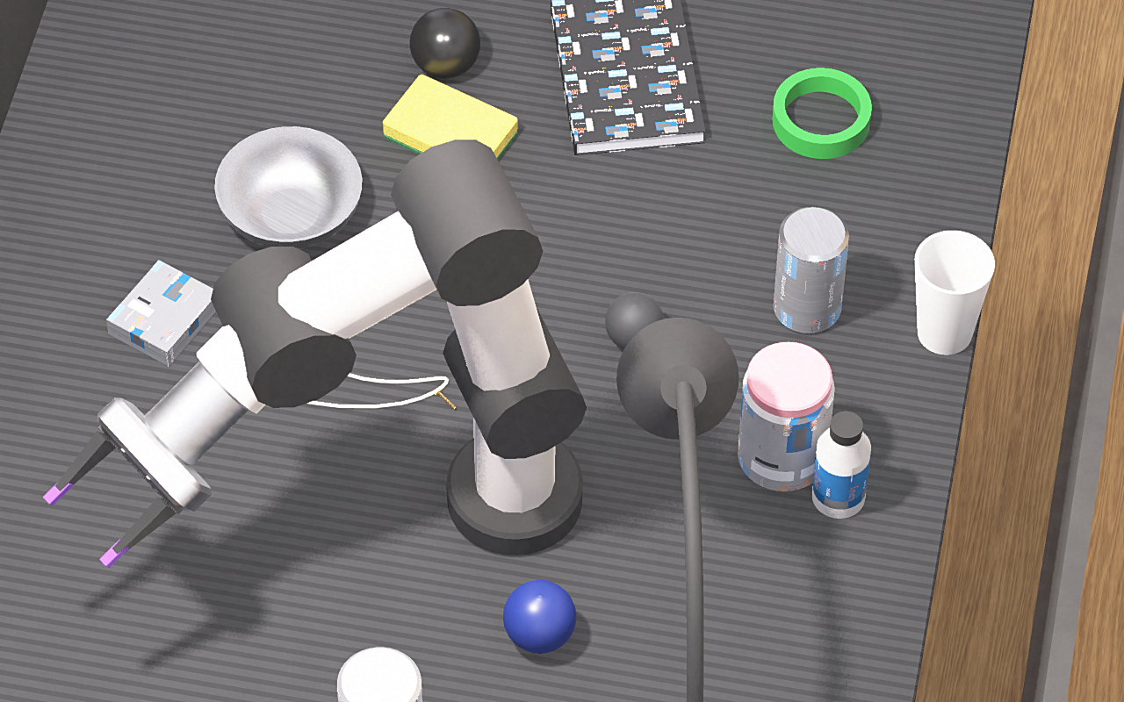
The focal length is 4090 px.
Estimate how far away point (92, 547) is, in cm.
379.9
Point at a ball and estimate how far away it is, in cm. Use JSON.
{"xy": [444, 43], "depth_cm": 408.1}
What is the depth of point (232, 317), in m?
3.553
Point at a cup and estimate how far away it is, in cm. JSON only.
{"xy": [950, 289], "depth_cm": 393.9}
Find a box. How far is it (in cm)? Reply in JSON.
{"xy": [162, 313], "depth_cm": 392.7}
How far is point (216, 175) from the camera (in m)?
4.000
